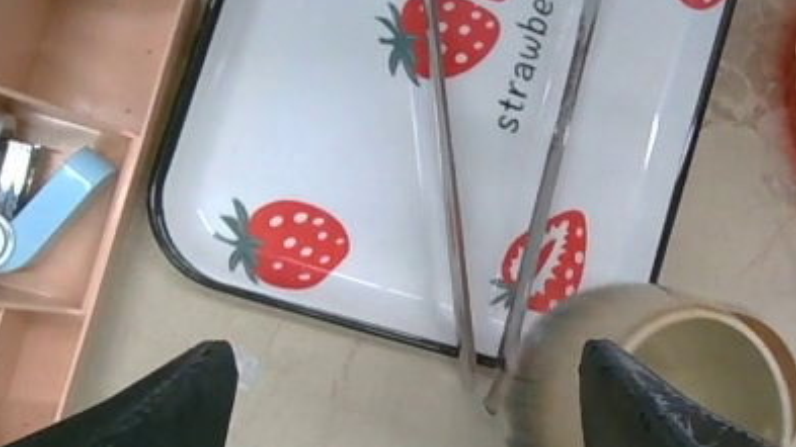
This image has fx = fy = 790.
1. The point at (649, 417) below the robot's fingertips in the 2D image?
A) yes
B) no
A) yes
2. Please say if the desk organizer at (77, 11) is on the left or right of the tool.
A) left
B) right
A) left
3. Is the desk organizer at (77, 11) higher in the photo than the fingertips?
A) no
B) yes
B) yes
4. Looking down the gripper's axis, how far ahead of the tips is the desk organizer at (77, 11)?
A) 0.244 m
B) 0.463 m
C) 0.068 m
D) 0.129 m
A) 0.244 m
